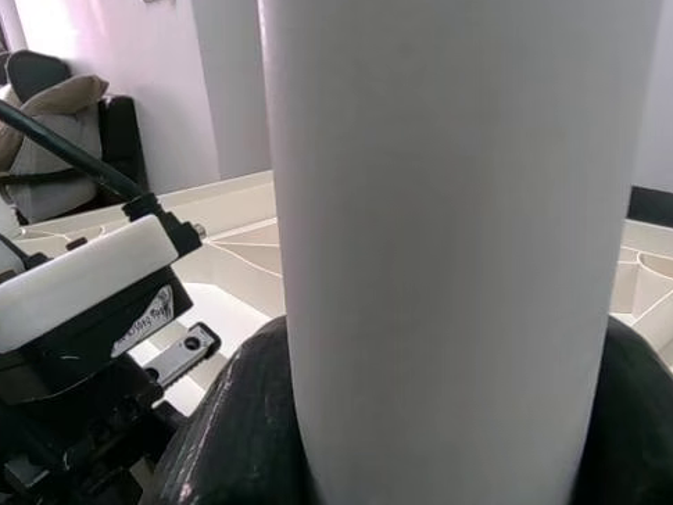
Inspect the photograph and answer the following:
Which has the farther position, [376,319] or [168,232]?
[168,232]

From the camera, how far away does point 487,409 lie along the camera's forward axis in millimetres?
53

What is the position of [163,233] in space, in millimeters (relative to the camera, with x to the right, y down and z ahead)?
(-46, -5, 154)

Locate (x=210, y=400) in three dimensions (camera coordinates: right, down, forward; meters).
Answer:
(-0.014, 0.017, 0.065)

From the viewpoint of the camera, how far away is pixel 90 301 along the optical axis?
0.137 meters

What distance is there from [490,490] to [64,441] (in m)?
0.145

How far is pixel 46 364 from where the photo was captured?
12.9 centimetres

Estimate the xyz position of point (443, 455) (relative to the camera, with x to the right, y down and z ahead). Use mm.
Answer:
(11, 20, 54)

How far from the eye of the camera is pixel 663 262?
0.317 metres

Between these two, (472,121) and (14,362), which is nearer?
(472,121)

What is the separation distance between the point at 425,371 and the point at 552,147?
2.5 centimetres

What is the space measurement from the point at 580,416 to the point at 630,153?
0.093 ft

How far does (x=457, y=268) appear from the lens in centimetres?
5.2

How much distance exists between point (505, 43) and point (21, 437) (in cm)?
16.7

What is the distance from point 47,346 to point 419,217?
0.356 ft

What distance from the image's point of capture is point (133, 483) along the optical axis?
0.654 feet

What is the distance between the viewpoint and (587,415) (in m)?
0.060

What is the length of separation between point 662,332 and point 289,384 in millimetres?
266

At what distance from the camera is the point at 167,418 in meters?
0.198

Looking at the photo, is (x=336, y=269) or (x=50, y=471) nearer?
(x=336, y=269)

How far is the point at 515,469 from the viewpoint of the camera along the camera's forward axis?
0.055 metres
